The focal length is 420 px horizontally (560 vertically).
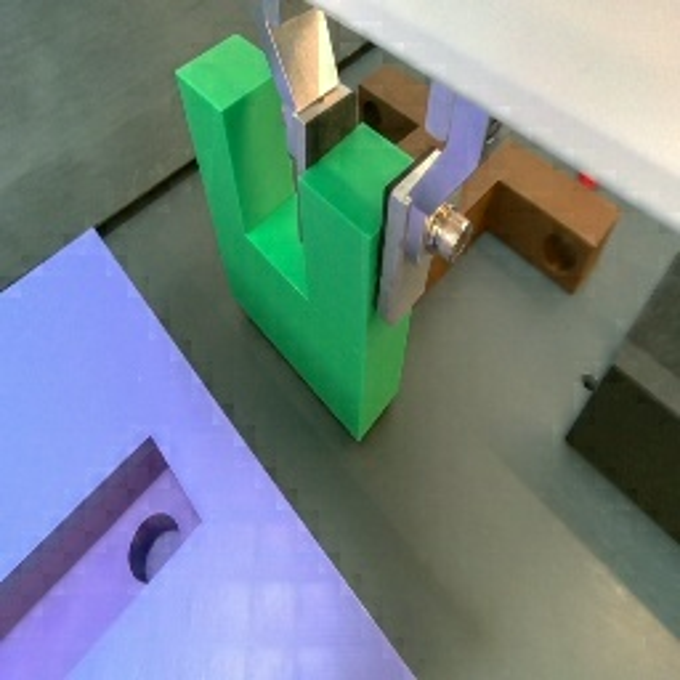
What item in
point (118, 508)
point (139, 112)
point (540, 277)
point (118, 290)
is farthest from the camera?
point (139, 112)

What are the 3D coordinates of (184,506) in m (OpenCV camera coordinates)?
(-0.056, 0.047, 0.159)

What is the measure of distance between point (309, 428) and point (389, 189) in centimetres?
11.2

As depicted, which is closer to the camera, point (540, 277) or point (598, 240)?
point (598, 240)

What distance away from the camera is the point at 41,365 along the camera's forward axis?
6.54 inches

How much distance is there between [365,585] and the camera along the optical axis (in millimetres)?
174

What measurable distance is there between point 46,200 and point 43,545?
0.191m

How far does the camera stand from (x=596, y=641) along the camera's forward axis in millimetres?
161

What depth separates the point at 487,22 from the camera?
6.4cm

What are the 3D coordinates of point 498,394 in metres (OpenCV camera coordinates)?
(0.085, 0.020, 0.212)

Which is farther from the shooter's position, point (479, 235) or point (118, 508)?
point (479, 235)

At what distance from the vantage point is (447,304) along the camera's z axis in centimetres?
24.1

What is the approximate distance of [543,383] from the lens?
8.42 inches

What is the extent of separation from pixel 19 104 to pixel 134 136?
0.208 ft

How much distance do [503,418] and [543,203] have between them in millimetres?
97

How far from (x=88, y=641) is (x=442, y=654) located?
0.128 meters

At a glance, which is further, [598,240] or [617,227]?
[617,227]

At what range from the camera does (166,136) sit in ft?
0.968

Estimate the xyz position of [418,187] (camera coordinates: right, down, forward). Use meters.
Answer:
(0.023, -0.031, 0.112)

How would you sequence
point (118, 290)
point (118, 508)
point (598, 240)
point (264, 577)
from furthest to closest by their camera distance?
point (598, 240) → point (118, 290) → point (118, 508) → point (264, 577)

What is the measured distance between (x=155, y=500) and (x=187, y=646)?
53 millimetres

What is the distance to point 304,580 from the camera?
4.91 inches

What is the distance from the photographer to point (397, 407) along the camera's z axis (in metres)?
0.211
